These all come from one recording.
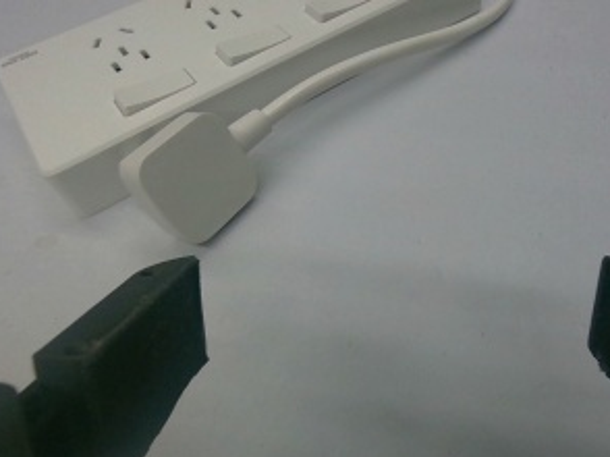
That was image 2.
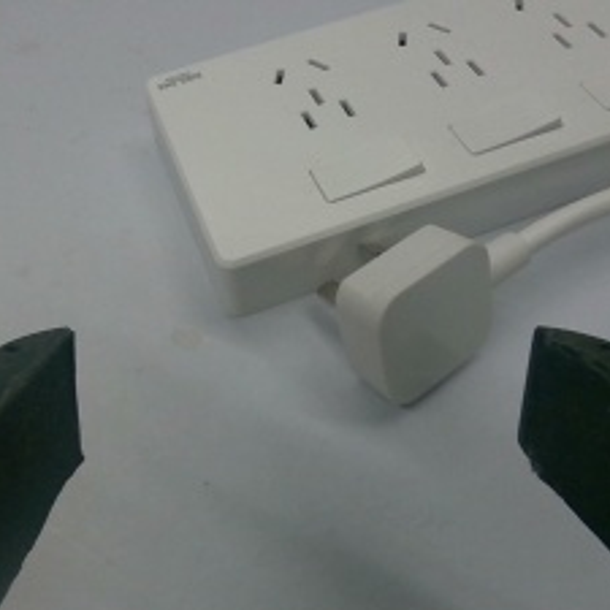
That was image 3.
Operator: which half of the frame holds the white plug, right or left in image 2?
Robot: left
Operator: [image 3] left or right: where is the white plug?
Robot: right
